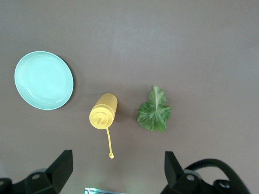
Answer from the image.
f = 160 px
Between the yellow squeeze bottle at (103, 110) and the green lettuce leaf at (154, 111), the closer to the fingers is the yellow squeeze bottle.
